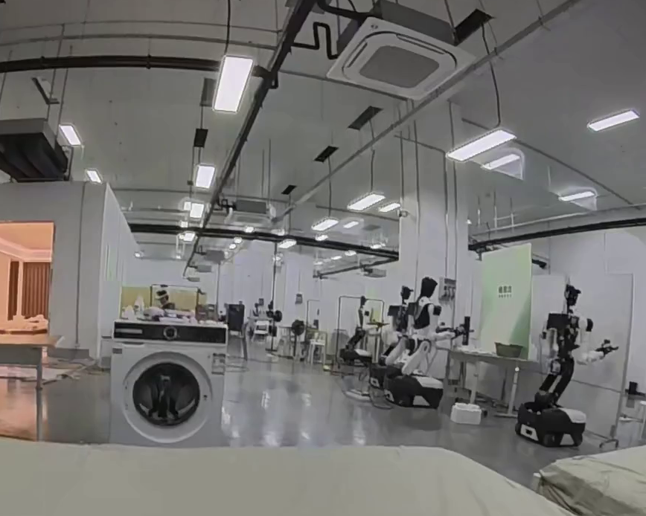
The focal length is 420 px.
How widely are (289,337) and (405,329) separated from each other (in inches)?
109.93

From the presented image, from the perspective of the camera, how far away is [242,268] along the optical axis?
856.6 cm

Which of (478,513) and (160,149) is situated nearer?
(478,513)

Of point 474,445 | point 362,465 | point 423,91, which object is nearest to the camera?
point 362,465

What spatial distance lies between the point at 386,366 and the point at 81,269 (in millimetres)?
5020

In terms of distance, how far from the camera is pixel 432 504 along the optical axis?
2.395 feet

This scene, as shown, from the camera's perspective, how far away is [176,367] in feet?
6.649

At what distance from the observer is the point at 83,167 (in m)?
8.601

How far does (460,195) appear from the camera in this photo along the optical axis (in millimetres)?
7971

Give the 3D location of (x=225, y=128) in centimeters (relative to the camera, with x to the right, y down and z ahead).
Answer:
(-199.2, -295.7, 919.3)

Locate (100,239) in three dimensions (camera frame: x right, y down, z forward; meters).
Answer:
(-3.579, -0.441, 6.353)

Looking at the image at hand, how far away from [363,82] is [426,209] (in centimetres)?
392.4

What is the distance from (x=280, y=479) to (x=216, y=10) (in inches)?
252.94

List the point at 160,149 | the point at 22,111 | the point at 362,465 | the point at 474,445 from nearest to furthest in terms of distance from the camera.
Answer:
1. the point at 362,465
2. the point at 474,445
3. the point at 22,111
4. the point at 160,149

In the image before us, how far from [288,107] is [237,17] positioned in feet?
9.857

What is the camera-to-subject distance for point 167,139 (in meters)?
9.022

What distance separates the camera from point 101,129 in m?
8.506

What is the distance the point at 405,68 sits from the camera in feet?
12.681

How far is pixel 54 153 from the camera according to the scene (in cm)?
559.1

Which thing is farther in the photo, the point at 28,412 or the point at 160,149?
the point at 160,149

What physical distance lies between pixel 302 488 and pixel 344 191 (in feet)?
30.397

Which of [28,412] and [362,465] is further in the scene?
[28,412]

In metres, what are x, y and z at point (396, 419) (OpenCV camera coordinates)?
(0.837, 1.636, 4.272)
